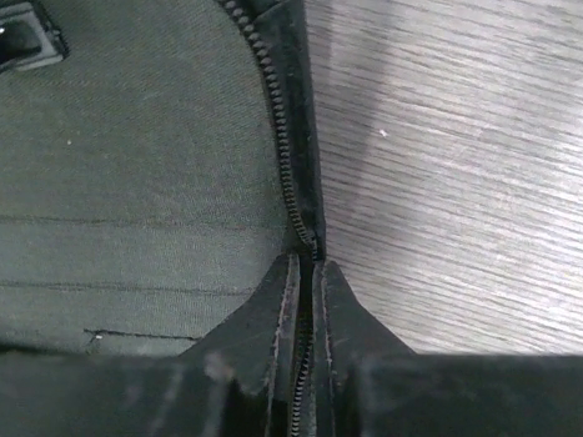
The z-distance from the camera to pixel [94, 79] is 142 millimeters.
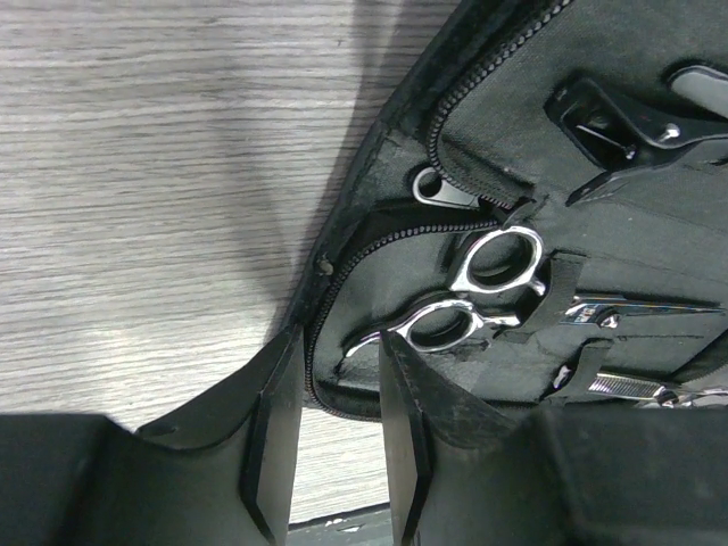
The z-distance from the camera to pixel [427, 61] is 105 millimeters.
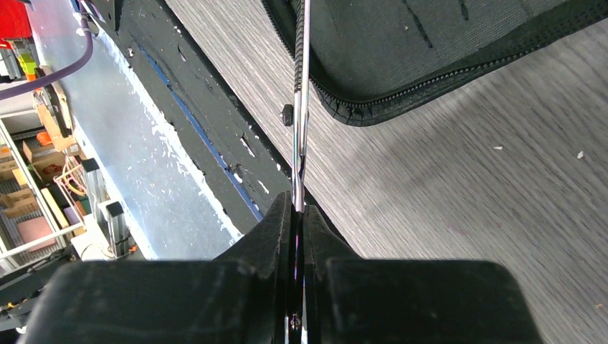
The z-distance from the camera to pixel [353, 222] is 188 millimeters.
